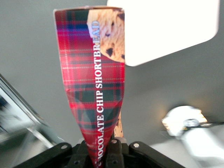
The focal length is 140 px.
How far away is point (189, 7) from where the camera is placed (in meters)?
0.467

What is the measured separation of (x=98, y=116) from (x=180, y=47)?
21.57 inches

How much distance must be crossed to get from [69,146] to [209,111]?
74.6 cm

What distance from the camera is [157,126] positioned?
27.91 inches

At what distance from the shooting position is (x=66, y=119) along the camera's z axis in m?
0.636

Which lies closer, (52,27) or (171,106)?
(52,27)

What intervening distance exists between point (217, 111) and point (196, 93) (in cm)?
17.5

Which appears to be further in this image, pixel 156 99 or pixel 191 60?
pixel 156 99

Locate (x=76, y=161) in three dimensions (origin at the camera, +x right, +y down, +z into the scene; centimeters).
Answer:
(-2.3, 4.8, 8.6)

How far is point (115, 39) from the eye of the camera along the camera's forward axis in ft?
0.255

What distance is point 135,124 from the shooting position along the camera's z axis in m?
0.695

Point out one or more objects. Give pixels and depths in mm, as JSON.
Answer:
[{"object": "red cookie box", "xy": [94, 88], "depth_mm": 81}, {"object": "cream-white tray", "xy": [168, 28], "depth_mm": 493}]

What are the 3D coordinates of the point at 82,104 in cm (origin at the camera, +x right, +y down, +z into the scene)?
(-1.8, 1.1, 8.2)

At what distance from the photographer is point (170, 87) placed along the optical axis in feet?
1.981

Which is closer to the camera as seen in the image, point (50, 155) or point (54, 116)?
point (50, 155)

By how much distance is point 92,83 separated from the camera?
0.265 ft

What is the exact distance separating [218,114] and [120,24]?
809 mm

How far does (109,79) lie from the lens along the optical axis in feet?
0.269
